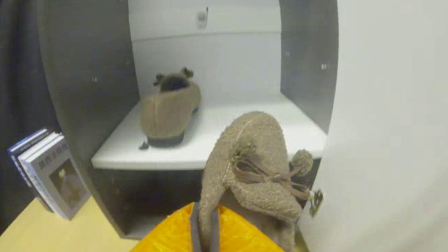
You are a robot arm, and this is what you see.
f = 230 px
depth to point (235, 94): 54.4 cm
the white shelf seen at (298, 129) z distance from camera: 36.7 cm
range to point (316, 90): 35.7 cm
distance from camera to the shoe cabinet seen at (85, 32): 26.6 cm
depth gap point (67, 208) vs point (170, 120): 13.7 cm
